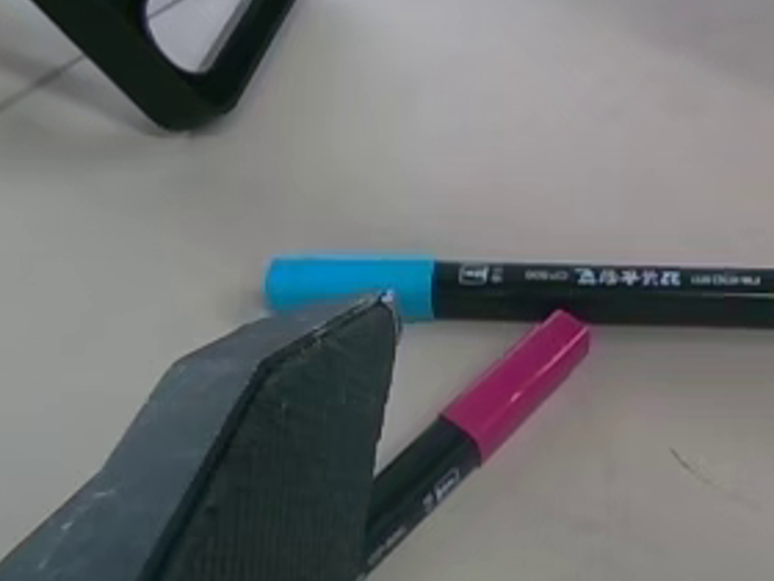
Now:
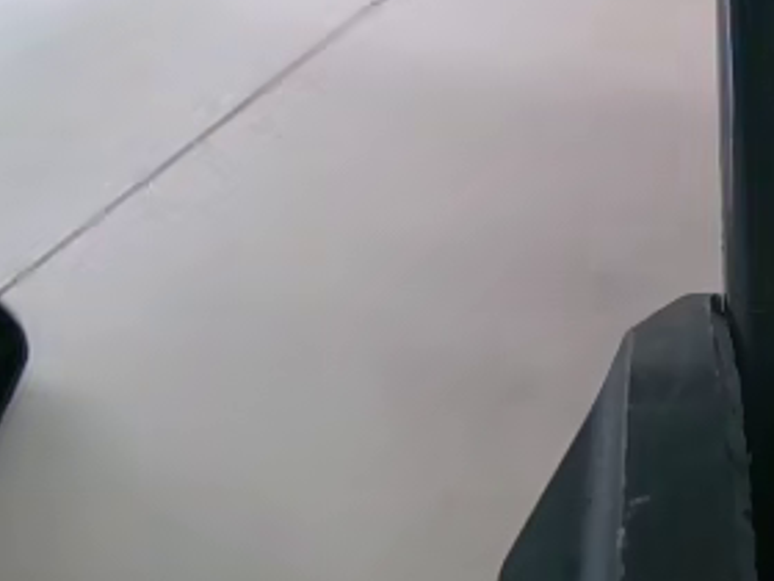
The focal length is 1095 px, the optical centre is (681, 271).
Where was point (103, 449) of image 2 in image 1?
[368, 39]
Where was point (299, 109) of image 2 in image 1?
out of view
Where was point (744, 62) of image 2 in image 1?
moved
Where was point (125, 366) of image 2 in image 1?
out of view
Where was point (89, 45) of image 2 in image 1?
out of view
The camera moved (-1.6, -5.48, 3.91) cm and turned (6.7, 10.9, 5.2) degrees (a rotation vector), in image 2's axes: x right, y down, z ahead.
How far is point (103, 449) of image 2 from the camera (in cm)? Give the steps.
Match in image 1: (368, 39)
Lens distortion: too large to triangulate
Depth ≈ 22.3 cm
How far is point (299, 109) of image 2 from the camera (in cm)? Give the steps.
Match in image 1: out of view, so can't triangulate
Depth ≈ 33.4 cm
